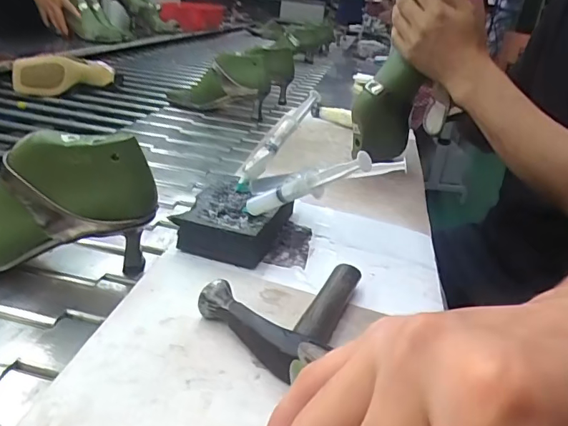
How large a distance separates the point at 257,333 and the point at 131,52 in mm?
1608

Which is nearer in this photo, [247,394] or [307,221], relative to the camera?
[247,394]

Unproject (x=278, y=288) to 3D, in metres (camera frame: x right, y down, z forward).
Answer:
(-0.004, 0.063, 0.401)

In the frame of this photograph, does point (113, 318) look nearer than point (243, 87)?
Yes

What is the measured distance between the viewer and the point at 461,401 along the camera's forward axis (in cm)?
12.2

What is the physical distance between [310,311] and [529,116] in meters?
0.377

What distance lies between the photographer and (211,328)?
34.8 centimetres

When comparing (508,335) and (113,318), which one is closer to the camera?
(508,335)

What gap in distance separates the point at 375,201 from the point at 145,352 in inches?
14.37

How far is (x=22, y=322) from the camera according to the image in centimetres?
41.4

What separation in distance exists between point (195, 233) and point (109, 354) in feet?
0.457

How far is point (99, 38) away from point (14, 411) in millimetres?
1526

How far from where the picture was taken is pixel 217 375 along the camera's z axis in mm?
311

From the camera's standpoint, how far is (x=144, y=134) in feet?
2.984

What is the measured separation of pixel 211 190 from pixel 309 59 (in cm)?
178.3

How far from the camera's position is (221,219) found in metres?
0.444

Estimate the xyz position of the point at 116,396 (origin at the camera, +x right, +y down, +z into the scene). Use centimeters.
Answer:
(-9.9, 10.8, 28.5)

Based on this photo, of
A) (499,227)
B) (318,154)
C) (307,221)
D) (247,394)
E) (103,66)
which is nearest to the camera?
(247,394)

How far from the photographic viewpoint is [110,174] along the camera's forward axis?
0.444 meters

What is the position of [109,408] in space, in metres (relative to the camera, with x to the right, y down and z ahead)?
(-0.099, 0.112, 0.276)

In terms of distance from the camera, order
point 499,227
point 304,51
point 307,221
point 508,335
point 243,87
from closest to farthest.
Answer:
1. point 508,335
2. point 307,221
3. point 499,227
4. point 243,87
5. point 304,51

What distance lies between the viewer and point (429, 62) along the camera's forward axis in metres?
0.604

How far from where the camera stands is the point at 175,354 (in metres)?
0.322
